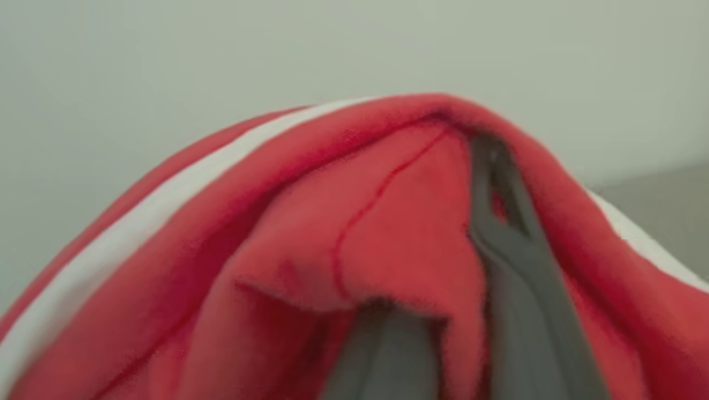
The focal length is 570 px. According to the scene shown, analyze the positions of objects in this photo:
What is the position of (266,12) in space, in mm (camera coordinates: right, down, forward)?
(-74, -160, 486)

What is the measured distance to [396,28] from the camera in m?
0.52

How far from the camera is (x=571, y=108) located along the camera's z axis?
24.30 inches

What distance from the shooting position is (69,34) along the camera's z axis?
1.528 ft

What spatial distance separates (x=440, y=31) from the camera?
0.53 m

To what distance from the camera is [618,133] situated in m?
0.65

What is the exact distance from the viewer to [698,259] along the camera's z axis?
18.94 inches

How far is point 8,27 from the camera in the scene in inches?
17.82

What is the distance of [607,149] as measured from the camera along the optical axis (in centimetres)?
66.4

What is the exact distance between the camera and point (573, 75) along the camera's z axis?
0.59 metres

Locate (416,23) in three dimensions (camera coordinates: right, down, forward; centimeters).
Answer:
(5.9, -16.5, 52.0)

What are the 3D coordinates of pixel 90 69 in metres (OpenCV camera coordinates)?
(-0.212, -0.107, 0.486)

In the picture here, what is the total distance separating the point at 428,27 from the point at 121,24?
0.26 meters
